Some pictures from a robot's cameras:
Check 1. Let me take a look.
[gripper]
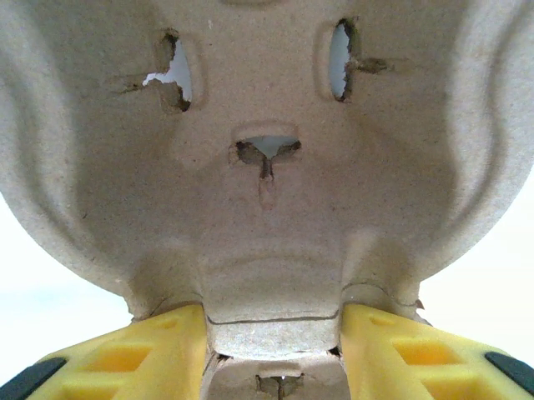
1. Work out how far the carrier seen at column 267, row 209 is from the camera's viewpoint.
3.5 inches
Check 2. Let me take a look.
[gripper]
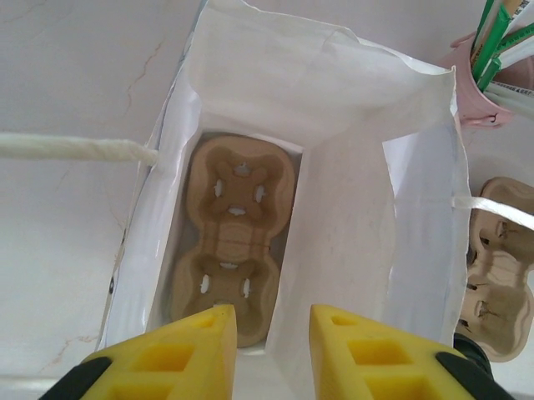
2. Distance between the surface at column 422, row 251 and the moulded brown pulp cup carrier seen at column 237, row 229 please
8.0 inches
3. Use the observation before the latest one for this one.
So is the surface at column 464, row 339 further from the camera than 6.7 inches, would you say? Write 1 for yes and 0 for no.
0
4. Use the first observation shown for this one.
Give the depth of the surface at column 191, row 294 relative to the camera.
3.5 inches
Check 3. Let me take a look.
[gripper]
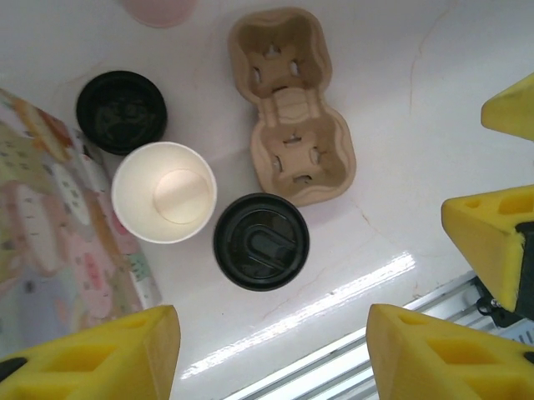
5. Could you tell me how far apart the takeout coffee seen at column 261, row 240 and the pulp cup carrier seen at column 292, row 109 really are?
5.8 inches
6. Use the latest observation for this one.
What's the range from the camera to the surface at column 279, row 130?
14.2 inches
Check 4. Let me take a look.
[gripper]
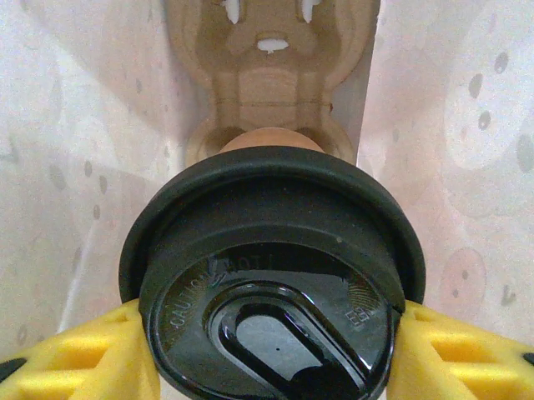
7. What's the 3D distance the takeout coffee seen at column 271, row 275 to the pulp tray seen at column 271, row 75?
6.0 inches
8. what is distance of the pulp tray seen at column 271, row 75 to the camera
7.7 inches
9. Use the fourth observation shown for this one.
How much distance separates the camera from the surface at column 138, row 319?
3.2 inches
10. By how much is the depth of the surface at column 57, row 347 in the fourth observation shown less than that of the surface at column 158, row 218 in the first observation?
0.8 inches
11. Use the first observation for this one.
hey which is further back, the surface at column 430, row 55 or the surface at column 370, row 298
The surface at column 370, row 298
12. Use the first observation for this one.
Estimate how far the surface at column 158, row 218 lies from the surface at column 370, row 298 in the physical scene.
2.4 inches
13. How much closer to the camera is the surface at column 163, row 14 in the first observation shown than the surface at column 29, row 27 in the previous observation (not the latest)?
11.6 inches
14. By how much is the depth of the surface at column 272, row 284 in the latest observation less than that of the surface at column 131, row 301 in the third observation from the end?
2.5 inches
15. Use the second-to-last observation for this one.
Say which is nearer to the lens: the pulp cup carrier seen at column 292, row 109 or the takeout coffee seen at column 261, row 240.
The takeout coffee
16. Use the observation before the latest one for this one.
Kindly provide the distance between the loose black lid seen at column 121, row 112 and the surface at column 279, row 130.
6.8 inches
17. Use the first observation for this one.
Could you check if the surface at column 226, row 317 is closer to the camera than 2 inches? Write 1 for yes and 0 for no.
0
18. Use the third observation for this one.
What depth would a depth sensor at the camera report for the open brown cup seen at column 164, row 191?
14.3 inches
